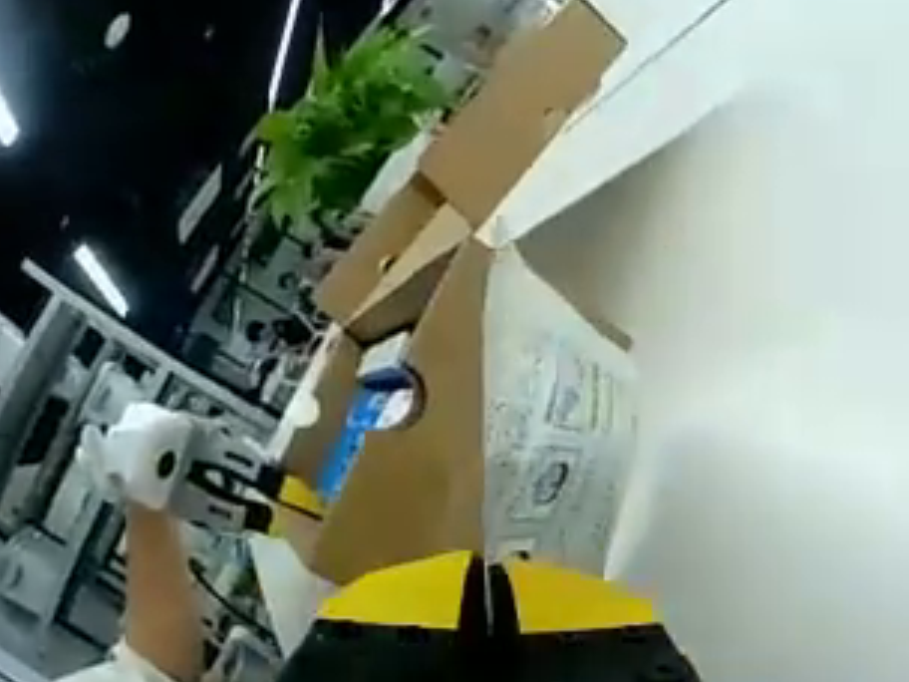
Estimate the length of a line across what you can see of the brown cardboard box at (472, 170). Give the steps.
Real size ≈ 3.9 cm
Edge pixels: (433, 138), (505, 197)
Size in the image = √((505 − 433)² + (197 − 138)²) = 93 px
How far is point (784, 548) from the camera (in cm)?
14.3
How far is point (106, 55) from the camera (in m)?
3.033
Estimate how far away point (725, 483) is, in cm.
18.0
